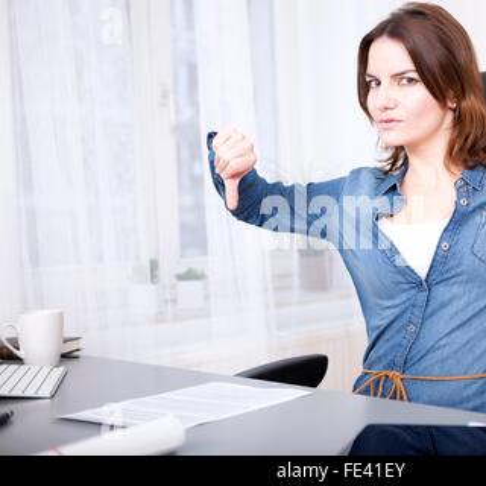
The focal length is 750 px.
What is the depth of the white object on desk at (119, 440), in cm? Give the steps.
Opposite edges: (38, 454), (177, 419)
Real span ≈ 13.8 cm
Span in pixels = √((177 - 38)² + (454 - 419)²) = 143 px
Depth = focal length × real span / span in pixels = 750 × 13.8 / 143 = 72.4 cm
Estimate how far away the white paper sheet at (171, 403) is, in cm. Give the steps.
Opposite edges: (61, 417), (308, 390)
Real span ≈ 31.3 cm
Span in pixels = √((308 - 61)² + (417 - 390)²) = 248 px
Depth = focal length × real span / span in pixels = 750 × 31.3 / 248 = 94.7 cm
